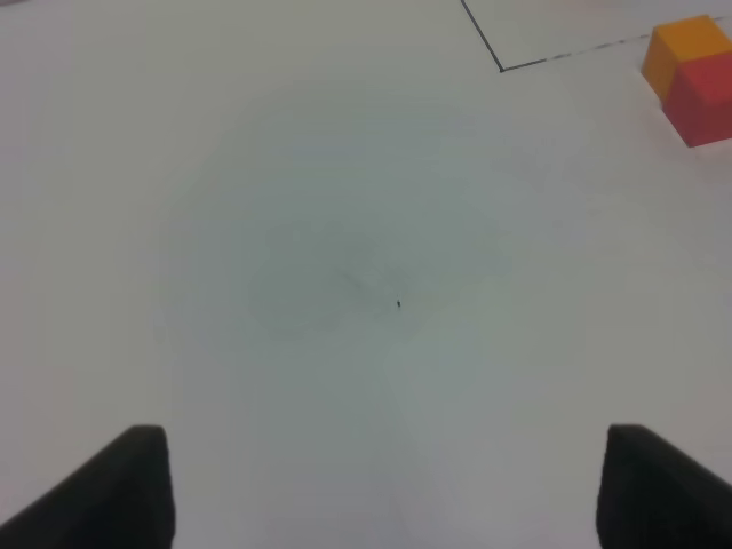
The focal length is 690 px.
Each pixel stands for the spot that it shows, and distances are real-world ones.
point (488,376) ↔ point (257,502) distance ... 5.3 inches
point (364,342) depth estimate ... 15.4 inches
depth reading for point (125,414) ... 14.8 inches
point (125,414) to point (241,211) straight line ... 6.0 inches
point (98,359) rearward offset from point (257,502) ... 2.3 inches
